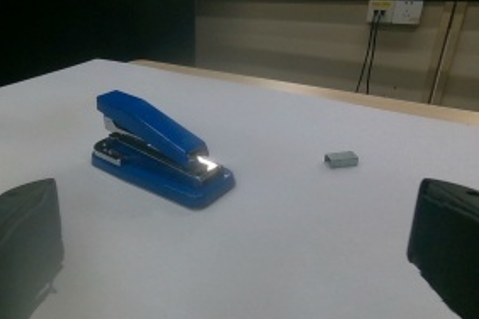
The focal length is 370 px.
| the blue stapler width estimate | 2.2 inches |
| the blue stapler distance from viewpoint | 11.6 inches |
